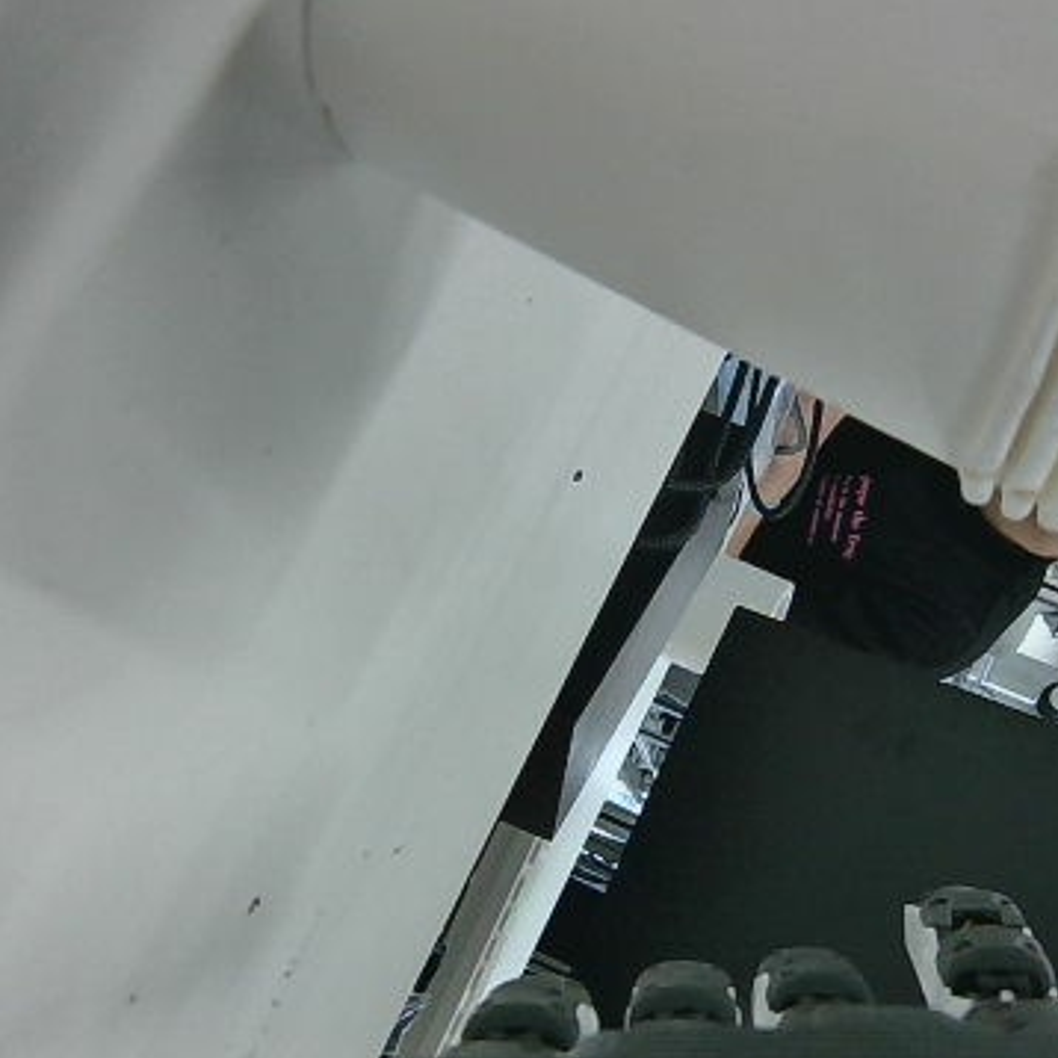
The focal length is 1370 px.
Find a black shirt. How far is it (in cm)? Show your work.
Location: (896, 565)
Endpoints: (808, 497), (993, 640)
Size in pixels = √((993 − 808)² + (640 − 497)²) = 234 px
True size ≈ 24.1 cm
Distance = focal length × true size / size in pixels = 1370 × 24.1 / 234 = 141.1 cm
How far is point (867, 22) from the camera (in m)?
0.15
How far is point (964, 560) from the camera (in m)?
1.42
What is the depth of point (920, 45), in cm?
15.0
